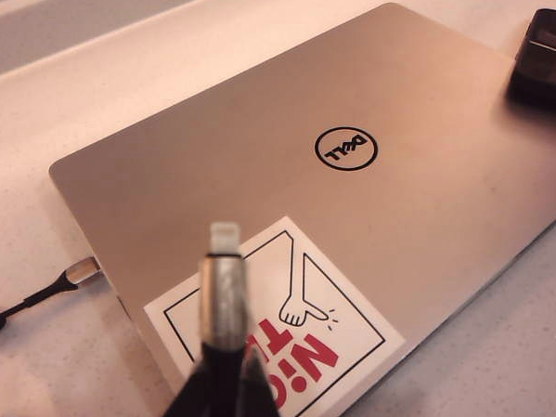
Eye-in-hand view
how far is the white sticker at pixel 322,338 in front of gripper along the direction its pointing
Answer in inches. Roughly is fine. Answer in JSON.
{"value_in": 3}

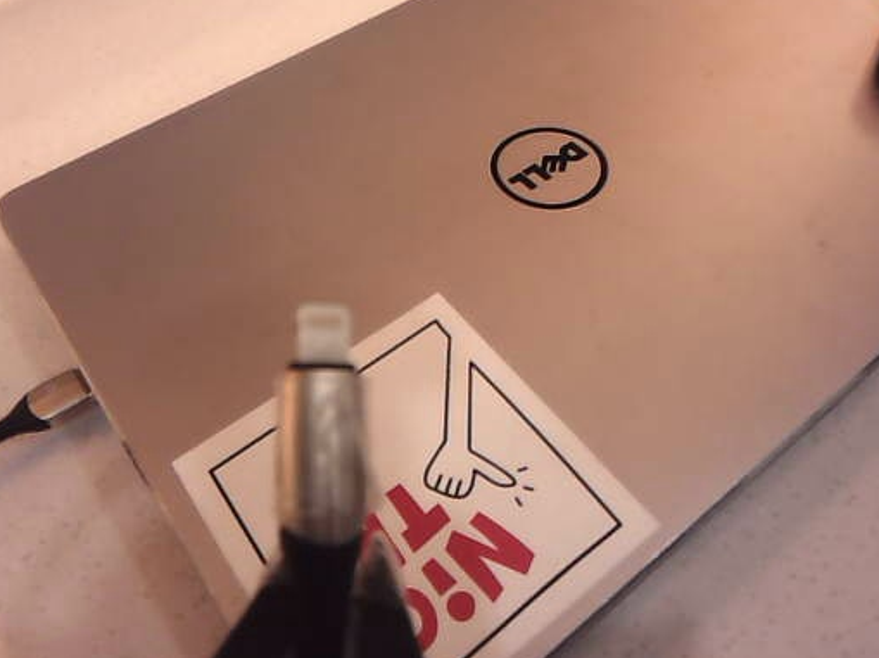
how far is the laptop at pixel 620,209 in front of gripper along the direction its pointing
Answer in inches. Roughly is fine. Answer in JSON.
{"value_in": 7}

